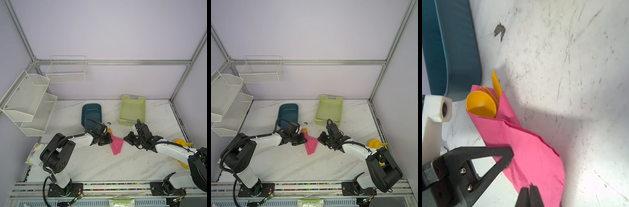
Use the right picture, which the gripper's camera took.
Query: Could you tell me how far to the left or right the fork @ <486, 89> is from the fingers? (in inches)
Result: Around 2.1 inches left.
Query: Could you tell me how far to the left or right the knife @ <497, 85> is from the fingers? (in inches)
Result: Around 1.7 inches left.
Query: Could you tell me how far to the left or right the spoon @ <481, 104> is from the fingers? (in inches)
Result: Around 2.4 inches left.
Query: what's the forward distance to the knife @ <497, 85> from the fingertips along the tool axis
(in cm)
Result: That'd be 13.5 centimeters.
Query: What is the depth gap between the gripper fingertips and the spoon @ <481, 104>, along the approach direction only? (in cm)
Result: Roughly 11.0 centimeters.
